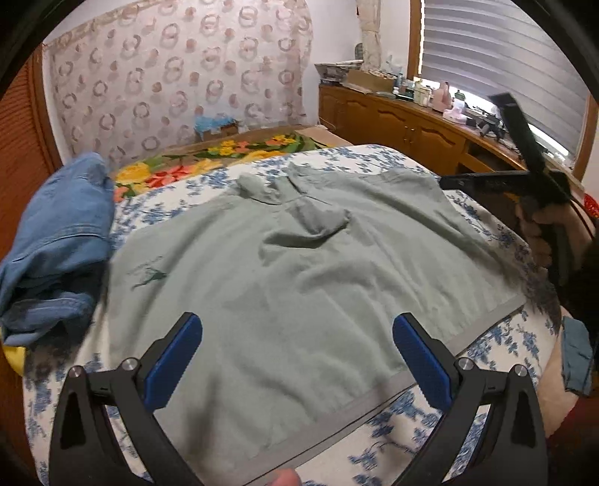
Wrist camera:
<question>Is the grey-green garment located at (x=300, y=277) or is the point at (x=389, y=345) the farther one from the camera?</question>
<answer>the grey-green garment located at (x=300, y=277)</answer>
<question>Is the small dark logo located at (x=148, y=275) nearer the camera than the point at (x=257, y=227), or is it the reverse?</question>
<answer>the small dark logo located at (x=148, y=275)</answer>
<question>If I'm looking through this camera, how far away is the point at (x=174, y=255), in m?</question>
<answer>around 0.199 meters</answer>
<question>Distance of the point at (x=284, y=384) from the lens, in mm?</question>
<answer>around 132 millimeters</answer>
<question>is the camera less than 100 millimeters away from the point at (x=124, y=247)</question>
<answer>no</answer>
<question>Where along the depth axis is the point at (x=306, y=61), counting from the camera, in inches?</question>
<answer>around 62.4 inches</answer>
